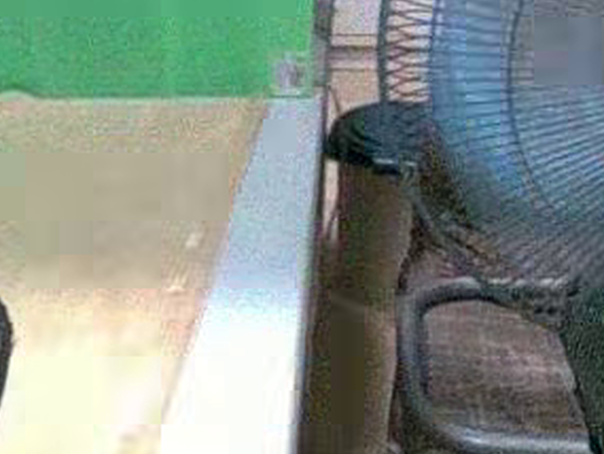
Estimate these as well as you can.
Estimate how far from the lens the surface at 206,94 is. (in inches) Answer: 21.0 in.
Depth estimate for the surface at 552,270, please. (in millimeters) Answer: 626 mm.
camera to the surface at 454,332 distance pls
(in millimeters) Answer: 765 mm.
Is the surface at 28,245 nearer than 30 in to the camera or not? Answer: Yes.
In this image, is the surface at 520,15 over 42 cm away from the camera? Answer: Yes.
